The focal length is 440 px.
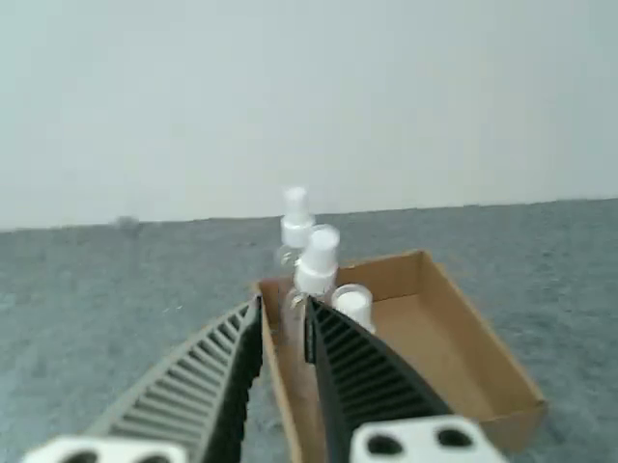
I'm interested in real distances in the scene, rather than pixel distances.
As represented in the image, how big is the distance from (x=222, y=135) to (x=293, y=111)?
92mm

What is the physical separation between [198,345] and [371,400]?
4.3 centimetres

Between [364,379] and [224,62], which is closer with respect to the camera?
[364,379]

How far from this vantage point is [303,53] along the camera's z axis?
1.518 feet

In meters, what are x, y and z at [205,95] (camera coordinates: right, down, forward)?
(-0.108, -0.152, 0.496)

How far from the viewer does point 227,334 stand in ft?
0.371

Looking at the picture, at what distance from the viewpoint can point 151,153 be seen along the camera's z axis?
0.549m

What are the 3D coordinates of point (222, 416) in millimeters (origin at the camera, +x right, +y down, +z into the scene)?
(-16, 37, 88)

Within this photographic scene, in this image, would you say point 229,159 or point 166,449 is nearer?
point 166,449

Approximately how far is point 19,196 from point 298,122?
1.232 feet

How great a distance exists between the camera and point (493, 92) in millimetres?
476

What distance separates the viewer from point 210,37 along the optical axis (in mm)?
451

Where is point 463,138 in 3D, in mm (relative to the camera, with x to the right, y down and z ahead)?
(192, -107, 517)

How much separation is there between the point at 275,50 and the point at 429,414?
444 millimetres

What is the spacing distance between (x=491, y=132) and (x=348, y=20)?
211 millimetres

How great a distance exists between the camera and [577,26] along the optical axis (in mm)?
426

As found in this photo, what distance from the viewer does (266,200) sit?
0.578m

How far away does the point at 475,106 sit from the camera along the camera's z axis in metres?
0.488

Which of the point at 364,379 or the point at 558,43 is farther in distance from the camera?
the point at 558,43

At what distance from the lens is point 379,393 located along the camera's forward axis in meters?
0.085

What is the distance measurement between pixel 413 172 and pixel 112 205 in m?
0.398
